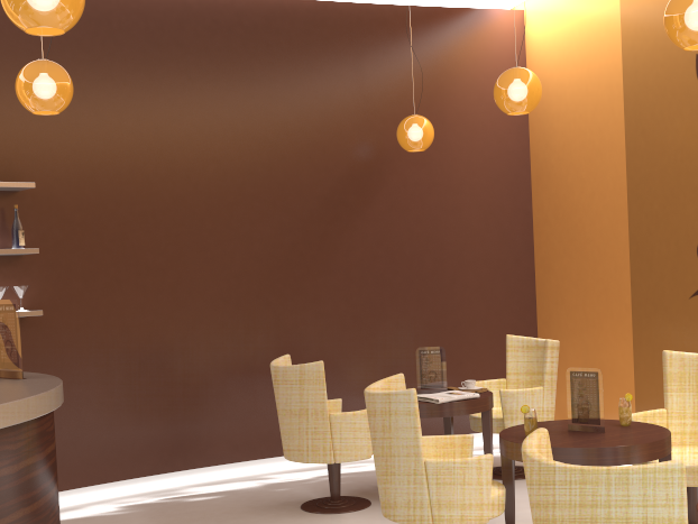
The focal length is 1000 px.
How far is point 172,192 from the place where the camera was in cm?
765

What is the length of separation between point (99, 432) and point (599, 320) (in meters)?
3.93

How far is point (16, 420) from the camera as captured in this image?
4175 mm

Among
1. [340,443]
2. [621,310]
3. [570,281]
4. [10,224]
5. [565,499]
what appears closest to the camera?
[565,499]

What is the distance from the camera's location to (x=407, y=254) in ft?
27.8

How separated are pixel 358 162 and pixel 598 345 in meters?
2.47

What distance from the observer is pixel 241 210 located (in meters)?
7.92

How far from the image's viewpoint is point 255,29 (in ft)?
26.3

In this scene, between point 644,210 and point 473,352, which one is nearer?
point 644,210

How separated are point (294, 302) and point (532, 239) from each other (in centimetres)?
227

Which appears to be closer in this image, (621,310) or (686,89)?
(686,89)

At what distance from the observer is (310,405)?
630 cm

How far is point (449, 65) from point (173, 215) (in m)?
2.77

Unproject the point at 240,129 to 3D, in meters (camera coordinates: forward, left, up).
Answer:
(7.94, 0.86, 1.04)

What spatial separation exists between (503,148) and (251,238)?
242cm

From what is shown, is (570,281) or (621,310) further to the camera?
(570,281)

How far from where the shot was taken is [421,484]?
4630mm

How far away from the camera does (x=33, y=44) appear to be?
709cm

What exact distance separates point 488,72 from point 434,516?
5089mm

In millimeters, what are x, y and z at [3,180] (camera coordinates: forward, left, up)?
(6914, 2376, 561)

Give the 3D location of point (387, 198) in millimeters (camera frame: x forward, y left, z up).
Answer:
(8430, -328, 537)

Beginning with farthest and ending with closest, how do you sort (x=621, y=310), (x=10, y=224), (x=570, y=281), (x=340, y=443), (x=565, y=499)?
(x=570, y=281) > (x=621, y=310) > (x=10, y=224) > (x=340, y=443) > (x=565, y=499)

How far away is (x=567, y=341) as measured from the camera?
8343 mm
